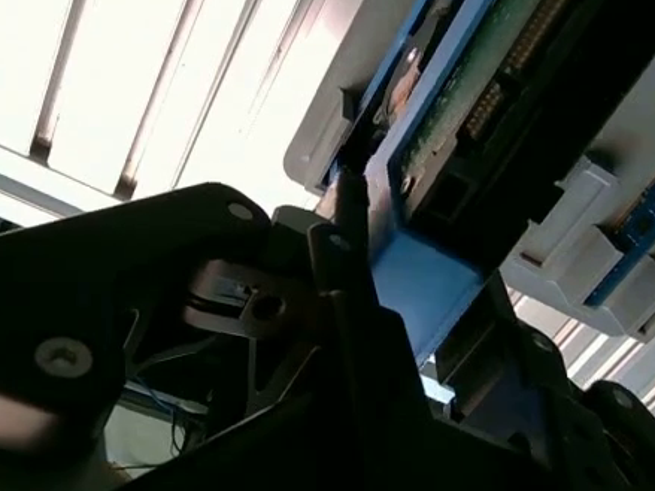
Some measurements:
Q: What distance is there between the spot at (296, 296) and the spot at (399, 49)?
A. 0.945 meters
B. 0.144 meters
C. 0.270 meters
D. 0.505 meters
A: B.
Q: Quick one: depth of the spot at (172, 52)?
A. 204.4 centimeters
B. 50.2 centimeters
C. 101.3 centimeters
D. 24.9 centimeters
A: D.
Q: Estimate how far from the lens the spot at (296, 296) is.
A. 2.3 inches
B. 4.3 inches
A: B.
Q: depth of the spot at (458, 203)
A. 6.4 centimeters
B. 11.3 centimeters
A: B.
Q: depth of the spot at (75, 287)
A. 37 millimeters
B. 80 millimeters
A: B.
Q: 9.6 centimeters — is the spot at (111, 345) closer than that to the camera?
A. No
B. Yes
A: B.
